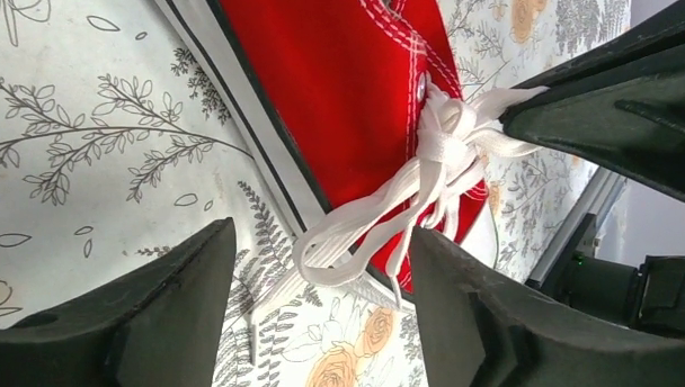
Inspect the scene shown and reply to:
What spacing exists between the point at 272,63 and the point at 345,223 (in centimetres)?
5.7

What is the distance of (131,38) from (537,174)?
38.0cm

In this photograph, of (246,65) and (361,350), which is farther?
(361,350)

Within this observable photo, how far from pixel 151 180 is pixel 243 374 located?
0.090 meters

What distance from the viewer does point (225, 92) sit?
0.159 m

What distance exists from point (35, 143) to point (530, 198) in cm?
38.9

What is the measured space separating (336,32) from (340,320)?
0.495 feet

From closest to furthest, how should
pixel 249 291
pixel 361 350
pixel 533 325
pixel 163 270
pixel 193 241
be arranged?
pixel 533 325
pixel 163 270
pixel 193 241
pixel 249 291
pixel 361 350

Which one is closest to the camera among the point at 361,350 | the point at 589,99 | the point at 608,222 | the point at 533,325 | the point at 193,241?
the point at 533,325

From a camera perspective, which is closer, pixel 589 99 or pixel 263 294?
pixel 589 99

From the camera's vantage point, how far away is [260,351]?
19.9 centimetres

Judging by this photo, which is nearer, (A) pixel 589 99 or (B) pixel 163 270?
(B) pixel 163 270

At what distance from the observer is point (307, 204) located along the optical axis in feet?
0.587

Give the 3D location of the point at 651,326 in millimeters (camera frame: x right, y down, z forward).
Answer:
(281, 121, 447)

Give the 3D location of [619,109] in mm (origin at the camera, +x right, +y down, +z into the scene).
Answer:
(89, -27, 157)

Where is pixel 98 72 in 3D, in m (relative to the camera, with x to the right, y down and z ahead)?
(-0.068, -0.034, 0.133)

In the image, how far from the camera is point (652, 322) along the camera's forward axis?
1.459 feet

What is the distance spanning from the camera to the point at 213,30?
13.7 cm

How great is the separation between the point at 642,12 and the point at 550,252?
1.235ft

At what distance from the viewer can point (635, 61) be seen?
0.148m

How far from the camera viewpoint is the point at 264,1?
12.6 cm

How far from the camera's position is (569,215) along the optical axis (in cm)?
53.9

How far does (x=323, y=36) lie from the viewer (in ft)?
0.429
